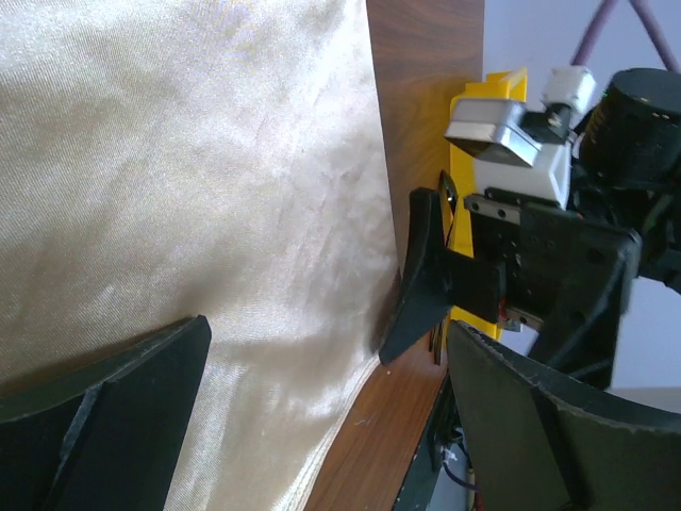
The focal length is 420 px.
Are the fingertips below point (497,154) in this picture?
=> Yes.
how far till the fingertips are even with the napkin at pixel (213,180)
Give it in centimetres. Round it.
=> The napkin at pixel (213,180) is 4 cm ahead.
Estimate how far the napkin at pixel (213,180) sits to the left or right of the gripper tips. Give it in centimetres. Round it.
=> 4 cm left.
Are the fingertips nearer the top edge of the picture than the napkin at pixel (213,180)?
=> No.
